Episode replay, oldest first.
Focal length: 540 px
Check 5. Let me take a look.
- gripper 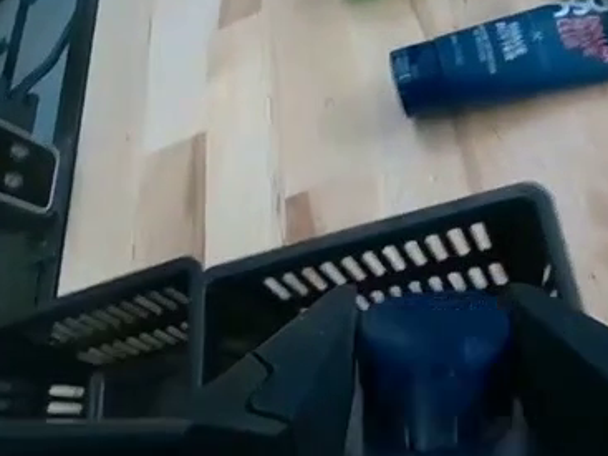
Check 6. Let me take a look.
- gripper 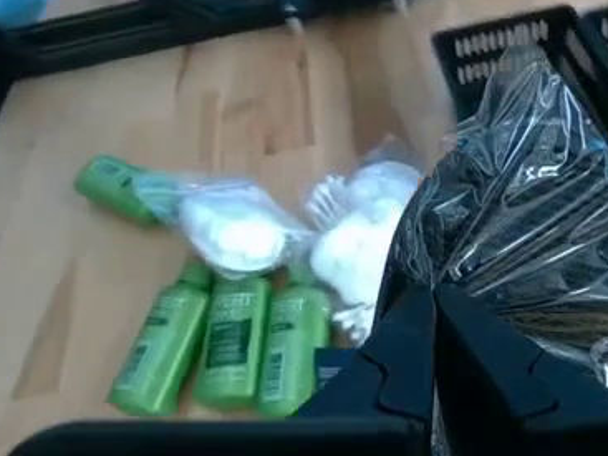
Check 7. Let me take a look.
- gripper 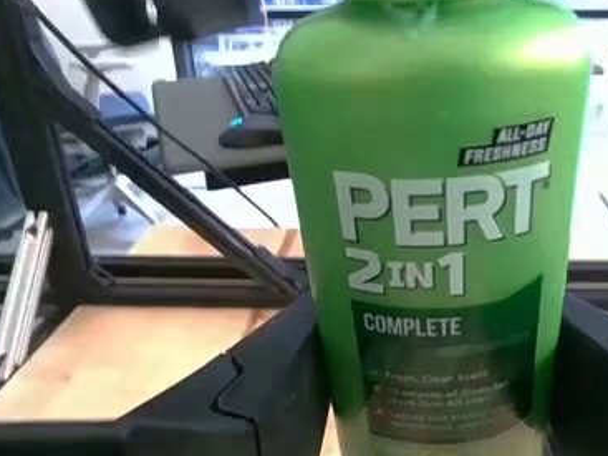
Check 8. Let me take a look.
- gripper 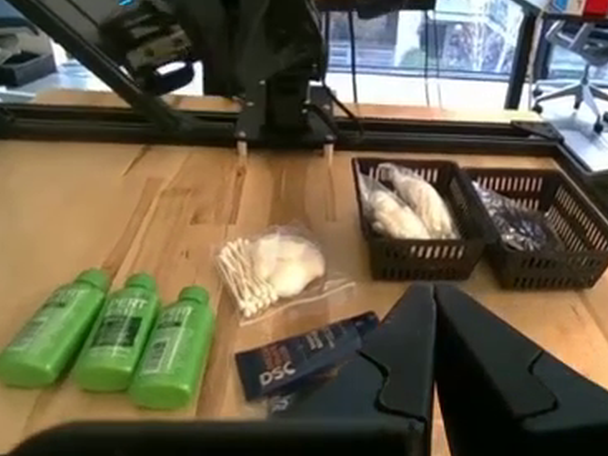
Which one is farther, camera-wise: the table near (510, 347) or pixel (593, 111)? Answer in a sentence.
Pixel (593, 111) is further away.
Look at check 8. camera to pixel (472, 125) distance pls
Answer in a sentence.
The depth is 74.6 cm.
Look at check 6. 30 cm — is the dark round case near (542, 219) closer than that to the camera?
yes
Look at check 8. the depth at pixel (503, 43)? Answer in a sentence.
Pixel (503, 43) sits about 340.9 cm away.
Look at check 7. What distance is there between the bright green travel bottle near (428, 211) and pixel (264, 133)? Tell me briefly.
Somewhere around 78.2 cm.
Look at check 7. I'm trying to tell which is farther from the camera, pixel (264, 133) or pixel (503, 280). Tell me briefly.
Pixel (264, 133), I'd say.
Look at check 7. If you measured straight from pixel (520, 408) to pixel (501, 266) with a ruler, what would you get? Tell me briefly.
Close to 2.7 cm.
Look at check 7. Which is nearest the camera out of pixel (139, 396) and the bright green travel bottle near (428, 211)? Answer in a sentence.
The nearer one is the bright green travel bottle near (428, 211).
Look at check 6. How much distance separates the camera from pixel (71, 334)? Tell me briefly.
Depth: 39.9 cm.
